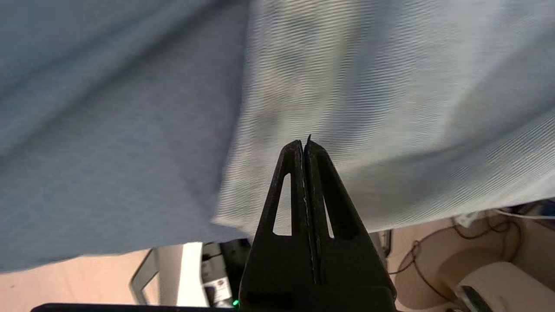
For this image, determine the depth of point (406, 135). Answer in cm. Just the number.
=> 15.2
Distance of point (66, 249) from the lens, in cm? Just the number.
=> 13.9
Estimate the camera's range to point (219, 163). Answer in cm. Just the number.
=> 14.1
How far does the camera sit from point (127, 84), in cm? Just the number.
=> 11.4
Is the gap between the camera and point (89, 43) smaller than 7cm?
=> no
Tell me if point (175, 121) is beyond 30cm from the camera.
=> no
